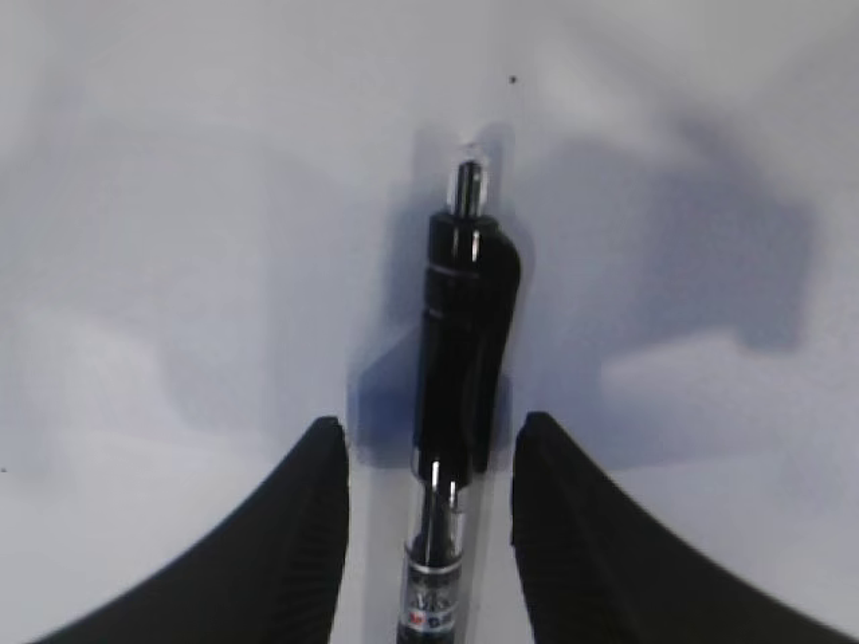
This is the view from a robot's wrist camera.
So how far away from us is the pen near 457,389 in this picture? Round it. 4 inches
